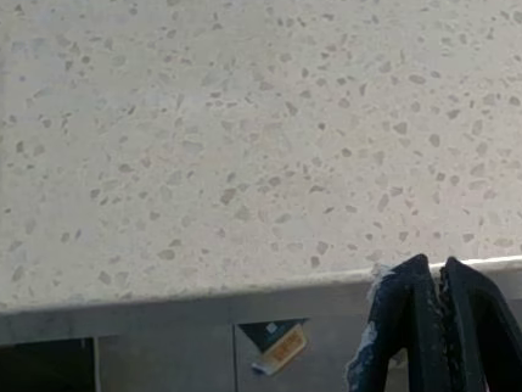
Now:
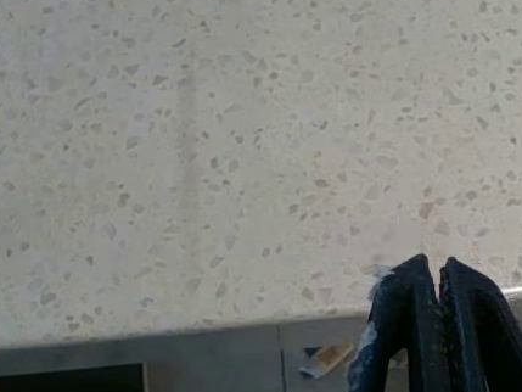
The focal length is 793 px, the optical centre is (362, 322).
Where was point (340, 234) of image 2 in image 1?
[146, 217]
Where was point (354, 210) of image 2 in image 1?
[162, 192]
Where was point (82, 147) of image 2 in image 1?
out of view
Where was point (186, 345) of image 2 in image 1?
out of view
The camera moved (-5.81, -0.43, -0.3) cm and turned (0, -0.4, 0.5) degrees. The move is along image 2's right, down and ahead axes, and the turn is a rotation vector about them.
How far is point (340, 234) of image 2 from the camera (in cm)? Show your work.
Match in image 1: (146, 217)
Lens distortion: small
Without the rotation = (146, 217) rotated by (0, 0.4, -0.5) degrees = (151, 219)
Shift in x = 151 - 340 = -189 px
Pixels from centre = 151 - 362 = -211 px
Depth = (focal length * move right - pixels from centre * move ahead) / shift = (793 * (-5.81) - (-211) * (-0.3)) / (-189) = (-4607.33 - 63.3) / (-189) = -4670.63 / (-189) = 24.7 cm
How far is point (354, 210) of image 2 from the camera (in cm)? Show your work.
Match in image 1: (162, 192)
Lens distortion: small
Without the rotation = (162, 192) rotated by (0, 0.4, -0.5) degrees = (167, 194)
Shift in x = 167 - 354 = -187 px
Pixels from centre = 167 - 362 = -195 px
Depth = (focal length * move right - pixels from centre * move ahead) / shift = (793 * (-5.81) - (-195) * (-0.3)) / (-187) = (-4607.33 - 58.5) / (-187) = -4665.83 / (-187) = 25.0 cm
